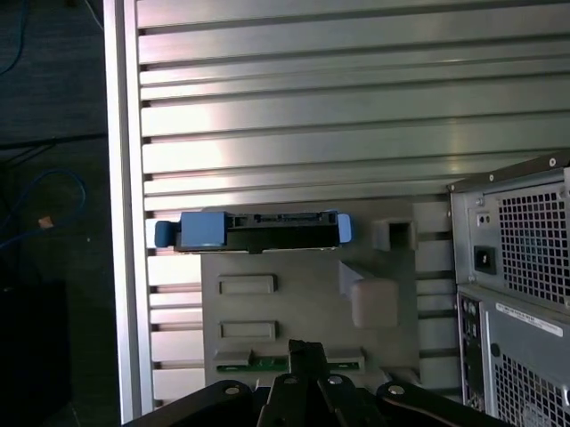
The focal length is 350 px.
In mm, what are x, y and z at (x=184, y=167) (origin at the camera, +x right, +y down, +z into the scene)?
(-107, -53, 374)

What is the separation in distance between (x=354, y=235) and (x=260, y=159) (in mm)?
125

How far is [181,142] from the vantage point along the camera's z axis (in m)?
0.38

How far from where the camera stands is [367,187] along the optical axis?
0.36 metres

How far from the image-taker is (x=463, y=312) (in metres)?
0.34

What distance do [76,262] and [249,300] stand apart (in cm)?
113.4

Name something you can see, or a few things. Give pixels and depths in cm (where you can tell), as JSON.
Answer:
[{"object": "green strip", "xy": [265, 364], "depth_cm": 34.0}, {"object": "loose blue cable", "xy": [83, 189]}, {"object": "disk", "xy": [258, 231], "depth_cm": 21.2}]

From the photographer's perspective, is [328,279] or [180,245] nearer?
[180,245]

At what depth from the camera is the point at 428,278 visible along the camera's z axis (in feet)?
1.18

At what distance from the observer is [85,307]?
123.3 centimetres

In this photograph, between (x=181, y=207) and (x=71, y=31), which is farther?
(x=71, y=31)

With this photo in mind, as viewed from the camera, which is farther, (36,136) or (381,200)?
(36,136)

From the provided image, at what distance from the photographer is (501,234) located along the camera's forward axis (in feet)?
0.95

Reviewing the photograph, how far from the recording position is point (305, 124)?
37.0 cm

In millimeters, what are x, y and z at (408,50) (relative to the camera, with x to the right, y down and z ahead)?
(129, -176, 367)

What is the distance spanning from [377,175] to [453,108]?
106 mm

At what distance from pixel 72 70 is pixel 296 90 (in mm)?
1251

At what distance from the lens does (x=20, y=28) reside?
127.7 cm
